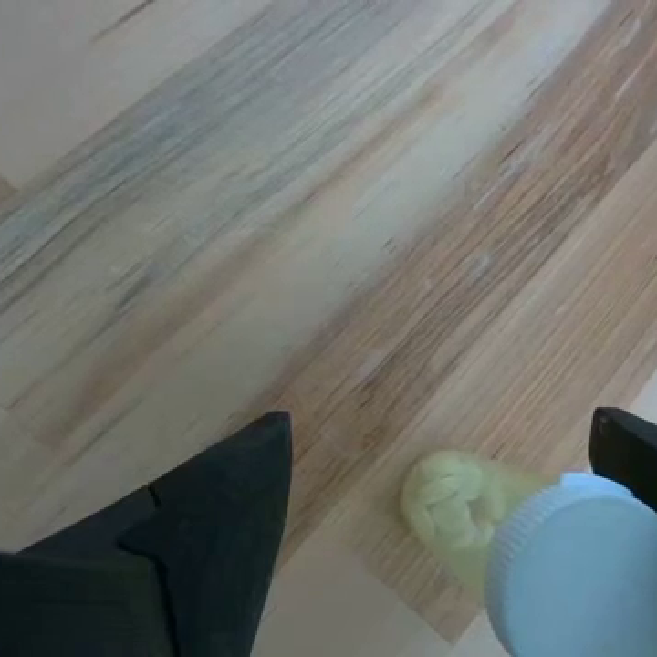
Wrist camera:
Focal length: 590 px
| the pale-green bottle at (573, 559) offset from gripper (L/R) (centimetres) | 1.0 to the right |
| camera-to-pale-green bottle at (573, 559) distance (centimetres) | 6.3 |
